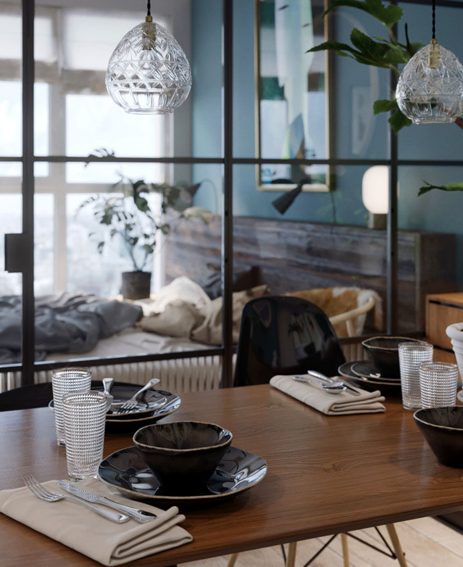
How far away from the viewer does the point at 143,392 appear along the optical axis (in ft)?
6.50

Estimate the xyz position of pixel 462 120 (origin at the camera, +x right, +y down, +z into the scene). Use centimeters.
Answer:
(66, -46, 216)

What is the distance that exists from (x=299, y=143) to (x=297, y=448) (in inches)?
79.7

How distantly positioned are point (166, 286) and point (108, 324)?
295mm

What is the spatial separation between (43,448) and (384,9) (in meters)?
1.57

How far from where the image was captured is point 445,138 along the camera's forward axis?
376cm

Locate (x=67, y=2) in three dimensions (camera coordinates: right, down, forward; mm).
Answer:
(-652, -1119, 3022)

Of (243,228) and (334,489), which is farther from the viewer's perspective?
(243,228)

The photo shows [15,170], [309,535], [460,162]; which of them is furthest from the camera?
[460,162]

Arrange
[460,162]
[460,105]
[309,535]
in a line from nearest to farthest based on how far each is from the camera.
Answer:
[309,535], [460,105], [460,162]

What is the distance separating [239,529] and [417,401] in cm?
86

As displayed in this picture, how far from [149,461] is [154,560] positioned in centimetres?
21

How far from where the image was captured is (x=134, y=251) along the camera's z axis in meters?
3.19

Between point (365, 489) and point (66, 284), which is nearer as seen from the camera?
point (365, 489)

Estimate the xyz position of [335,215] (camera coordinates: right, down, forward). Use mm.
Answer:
(479, -314, 3523)

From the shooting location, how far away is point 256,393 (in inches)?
84.8

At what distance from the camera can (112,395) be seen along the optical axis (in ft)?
6.45

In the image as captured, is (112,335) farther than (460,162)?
No

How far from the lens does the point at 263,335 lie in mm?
2669

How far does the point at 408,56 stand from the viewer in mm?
2369

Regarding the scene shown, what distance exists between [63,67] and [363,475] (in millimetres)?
2174

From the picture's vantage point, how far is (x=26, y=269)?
304 cm

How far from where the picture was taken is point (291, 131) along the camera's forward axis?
11.2 feet
